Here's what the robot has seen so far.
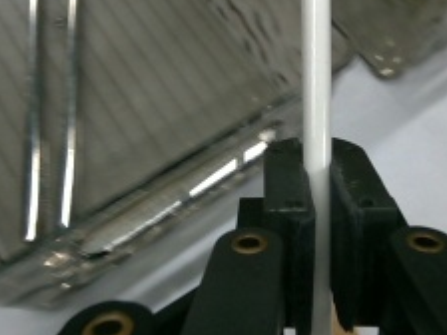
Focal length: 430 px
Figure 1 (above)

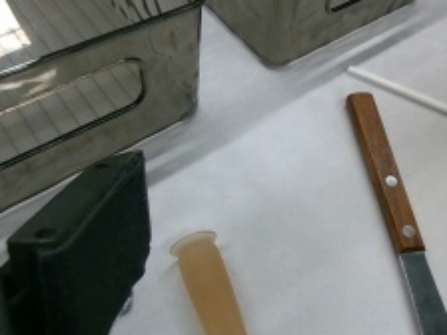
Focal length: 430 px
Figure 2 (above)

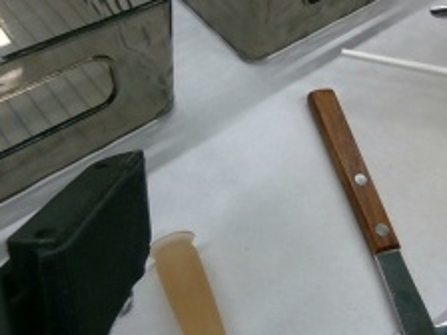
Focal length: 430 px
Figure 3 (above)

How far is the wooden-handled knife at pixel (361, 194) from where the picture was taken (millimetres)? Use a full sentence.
The z-distance from the camera to the wooden-handled knife at pixel (361, 194) is 207 millimetres.
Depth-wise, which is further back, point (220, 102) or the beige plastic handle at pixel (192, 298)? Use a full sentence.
In this photo, of point (220, 102) and the beige plastic handle at pixel (192, 298), the more distant one is point (220, 102).
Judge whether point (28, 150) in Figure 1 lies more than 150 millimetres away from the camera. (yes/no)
yes
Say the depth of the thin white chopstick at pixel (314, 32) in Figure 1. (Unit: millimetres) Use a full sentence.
From the lens, the thin white chopstick at pixel (314, 32) in Figure 1 is about 89 millimetres away.
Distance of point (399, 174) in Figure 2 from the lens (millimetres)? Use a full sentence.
The distance from the camera to point (399, 174) in Figure 2 is 228 millimetres.
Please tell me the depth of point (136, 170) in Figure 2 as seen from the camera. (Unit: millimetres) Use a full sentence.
The depth of point (136, 170) in Figure 2 is 93 millimetres.
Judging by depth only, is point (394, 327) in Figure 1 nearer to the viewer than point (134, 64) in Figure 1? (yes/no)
yes
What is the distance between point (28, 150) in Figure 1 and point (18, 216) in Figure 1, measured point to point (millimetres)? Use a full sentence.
Point (18, 216) in Figure 1 lies at a distance from point (28, 150) in Figure 1 of about 32 millimetres.
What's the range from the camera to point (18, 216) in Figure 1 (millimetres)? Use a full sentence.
The camera is separated from point (18, 216) in Figure 1 by 206 millimetres.
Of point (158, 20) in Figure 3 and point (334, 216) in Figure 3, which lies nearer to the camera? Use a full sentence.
Depth-wise, of point (158, 20) in Figure 3 and point (334, 216) in Figure 3, the nearer is point (158, 20) in Figure 3.
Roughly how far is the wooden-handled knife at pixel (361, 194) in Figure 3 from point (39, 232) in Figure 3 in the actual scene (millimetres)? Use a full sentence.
Measured in 3D, the distance from the wooden-handled knife at pixel (361, 194) in Figure 3 to point (39, 232) in Figure 3 is 167 millimetres.
